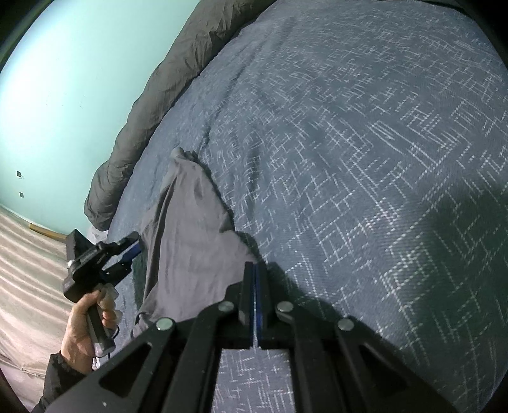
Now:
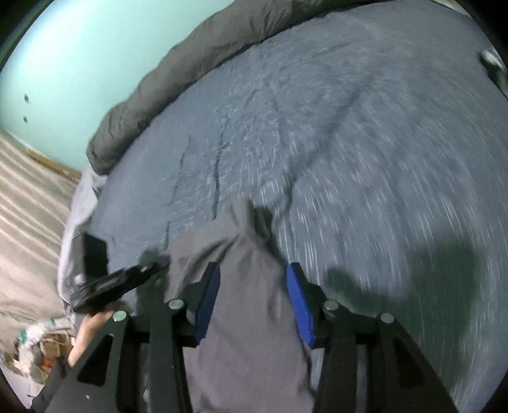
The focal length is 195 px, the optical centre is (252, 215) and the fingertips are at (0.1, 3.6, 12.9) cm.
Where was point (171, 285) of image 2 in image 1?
[148, 258]
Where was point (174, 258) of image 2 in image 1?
[142, 229]
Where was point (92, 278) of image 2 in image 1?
[78, 256]
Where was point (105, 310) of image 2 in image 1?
[93, 290]
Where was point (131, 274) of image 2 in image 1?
[109, 246]
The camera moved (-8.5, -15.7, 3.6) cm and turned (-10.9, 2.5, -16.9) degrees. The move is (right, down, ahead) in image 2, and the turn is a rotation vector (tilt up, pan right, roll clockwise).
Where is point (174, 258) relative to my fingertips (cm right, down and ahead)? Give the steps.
Match in image 1: (142, 229)
Lens distortion: large, but it has little effect on this depth
Corrected for the turn = (142, 229) rotated by (10.9, -2.5, 16.9) degrees = (134, 157)
Disparity in y = 157 - 258 = -101 px
Pixels from centre = 157 - 215 = -58 px
Depth = (focal length * move down - pixels from centre * move ahead) / disparity = (195 * (-15.7) - (-58) * 3.6) / (-101) = (-3061.5 - (-208.8)) / (-101) = -2852.7 / (-101) = 28.2 cm
Right of the camera: about -12.2 cm
Down from the camera: about 6.7 cm
Offset = (right, down, depth) - fingertips = (-12.2, 6.7, 28.2) - (0.1, 3.6, 12.9) = (-12.3, 3.1, 15.3) cm
Between the fingers? no
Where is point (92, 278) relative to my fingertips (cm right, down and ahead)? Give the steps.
Match in image 1: (78, 256)
Lens distortion: too large to triangulate
Estimated depth: about 20.3 cm
Right of the camera: about -23.6 cm
Down from the camera: about 9.2 cm
Offset = (right, down, depth) - fingertips = (-23.6, 9.2, 20.3) - (0.1, 3.6, 12.9) = (-23.7, 5.6, 7.4) cm
Between the fingers? no
